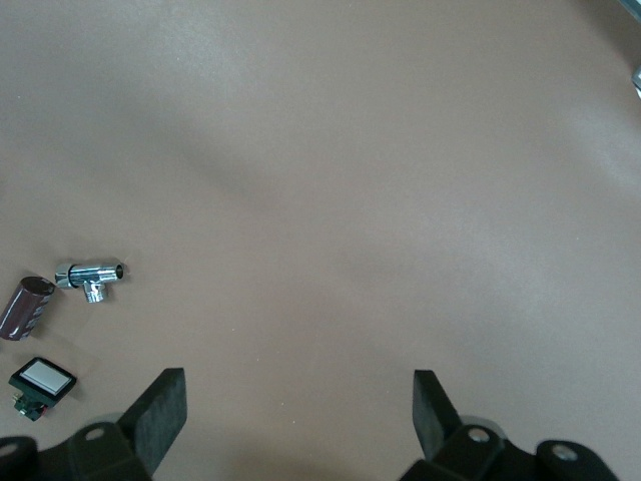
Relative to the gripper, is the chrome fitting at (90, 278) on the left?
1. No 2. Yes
2.
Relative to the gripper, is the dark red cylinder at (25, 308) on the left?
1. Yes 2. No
1.
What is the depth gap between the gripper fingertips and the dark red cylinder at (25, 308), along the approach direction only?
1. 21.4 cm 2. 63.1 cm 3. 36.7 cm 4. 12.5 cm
1.
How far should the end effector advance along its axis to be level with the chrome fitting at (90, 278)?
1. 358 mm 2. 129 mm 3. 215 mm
3.
